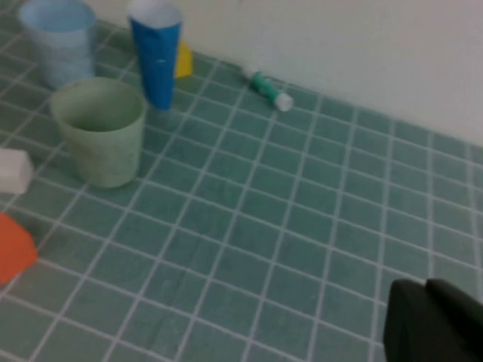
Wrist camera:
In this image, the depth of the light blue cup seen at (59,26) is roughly 51.7 centimetres.
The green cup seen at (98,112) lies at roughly 45.1 centimetres from the camera.
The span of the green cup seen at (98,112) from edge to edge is 7.6 centimetres.
